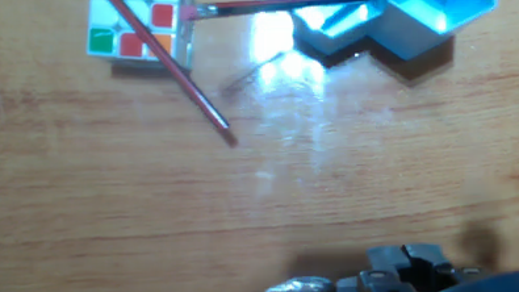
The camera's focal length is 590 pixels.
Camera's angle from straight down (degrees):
5
